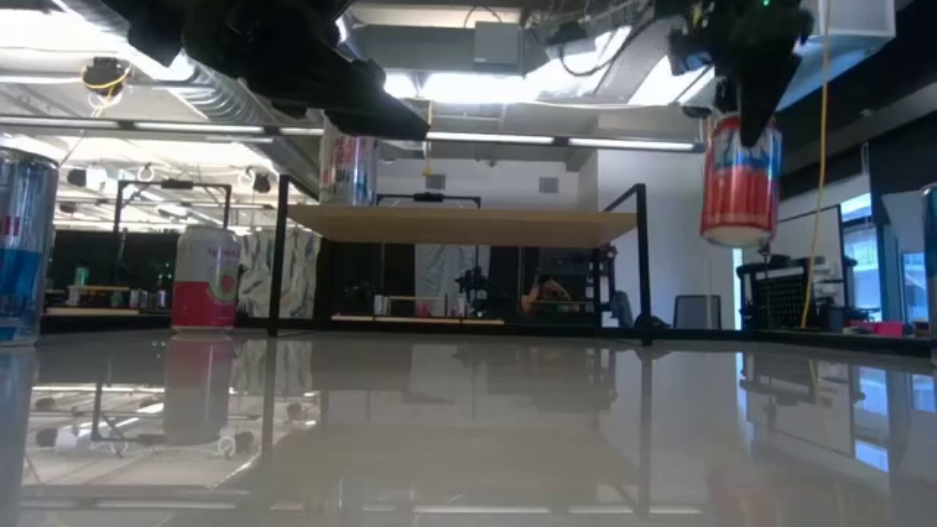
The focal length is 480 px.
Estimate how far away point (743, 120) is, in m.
0.441
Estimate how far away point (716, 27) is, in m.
0.459
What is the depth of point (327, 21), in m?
0.346
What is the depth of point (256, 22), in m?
0.263
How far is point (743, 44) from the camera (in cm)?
45.5
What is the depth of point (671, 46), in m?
0.483
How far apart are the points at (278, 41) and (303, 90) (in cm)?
2.8
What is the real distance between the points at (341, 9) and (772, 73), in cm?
37.3
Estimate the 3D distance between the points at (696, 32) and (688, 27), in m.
0.009
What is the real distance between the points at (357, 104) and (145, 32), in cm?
18.8
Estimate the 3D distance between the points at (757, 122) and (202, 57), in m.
0.444
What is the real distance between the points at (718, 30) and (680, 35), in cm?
3.6
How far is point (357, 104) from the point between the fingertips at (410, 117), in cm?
4.3
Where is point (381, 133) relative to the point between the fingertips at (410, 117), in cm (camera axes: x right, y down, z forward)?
-2.7, -0.1, 4.3
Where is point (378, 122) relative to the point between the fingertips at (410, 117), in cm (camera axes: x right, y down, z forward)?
-2.9, -0.9, 4.1
